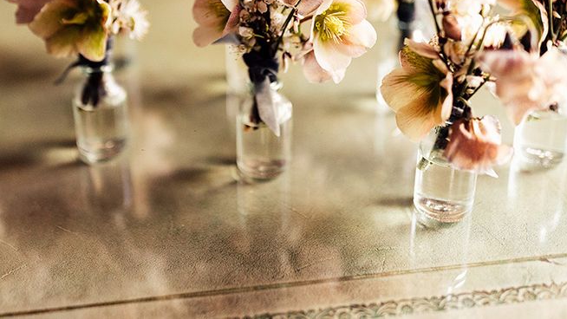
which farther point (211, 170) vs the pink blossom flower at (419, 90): point (211, 170)
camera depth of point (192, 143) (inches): 33.7
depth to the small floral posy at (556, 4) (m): 0.733
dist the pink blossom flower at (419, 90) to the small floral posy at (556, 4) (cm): 9.9
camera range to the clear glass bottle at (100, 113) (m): 0.830
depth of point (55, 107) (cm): 90.7
